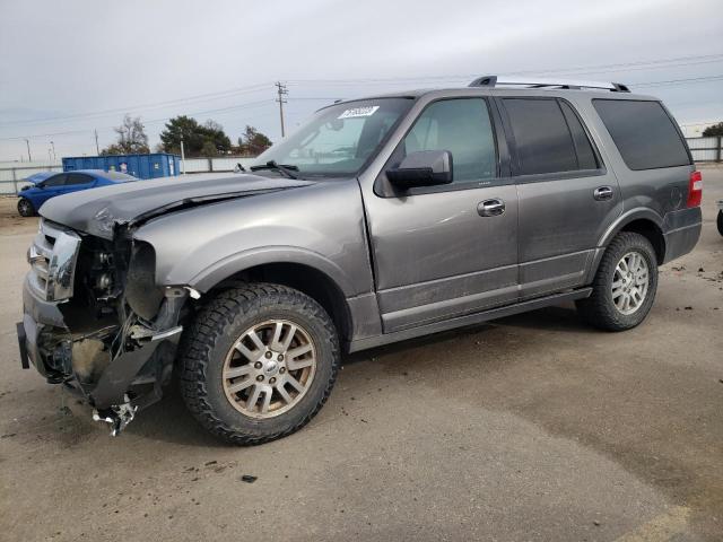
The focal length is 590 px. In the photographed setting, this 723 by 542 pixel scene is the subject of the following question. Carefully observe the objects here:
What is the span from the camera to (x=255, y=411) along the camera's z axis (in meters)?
3.13

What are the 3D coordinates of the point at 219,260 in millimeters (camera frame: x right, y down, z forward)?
(-708, -54, 2928)

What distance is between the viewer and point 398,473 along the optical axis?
2.85 metres

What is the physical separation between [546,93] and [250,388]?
121 inches

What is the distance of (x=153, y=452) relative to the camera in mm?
3176

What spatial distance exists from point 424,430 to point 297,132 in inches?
96.6

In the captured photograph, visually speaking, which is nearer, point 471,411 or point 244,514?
point 244,514

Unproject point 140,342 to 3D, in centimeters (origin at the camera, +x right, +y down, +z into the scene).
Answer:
(-109, 35, 289)

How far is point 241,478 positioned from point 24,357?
5.15 ft

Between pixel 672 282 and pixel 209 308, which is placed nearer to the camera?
pixel 209 308

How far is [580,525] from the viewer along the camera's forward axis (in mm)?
2408

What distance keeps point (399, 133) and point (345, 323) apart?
121 cm

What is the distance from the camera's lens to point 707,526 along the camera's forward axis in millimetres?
2379

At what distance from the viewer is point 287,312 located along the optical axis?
10.2 feet

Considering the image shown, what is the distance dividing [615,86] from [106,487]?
4934 mm

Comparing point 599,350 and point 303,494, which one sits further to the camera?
point 599,350

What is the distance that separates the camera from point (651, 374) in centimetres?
400

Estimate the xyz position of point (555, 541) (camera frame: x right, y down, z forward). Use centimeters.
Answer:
(76, 107, 231)

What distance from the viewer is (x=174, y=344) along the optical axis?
2871mm

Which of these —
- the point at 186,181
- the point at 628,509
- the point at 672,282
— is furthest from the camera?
the point at 672,282

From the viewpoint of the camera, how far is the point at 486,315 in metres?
4.00

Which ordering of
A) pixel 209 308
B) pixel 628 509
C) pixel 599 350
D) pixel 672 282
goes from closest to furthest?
pixel 628 509, pixel 209 308, pixel 599 350, pixel 672 282

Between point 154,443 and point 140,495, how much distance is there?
54 cm
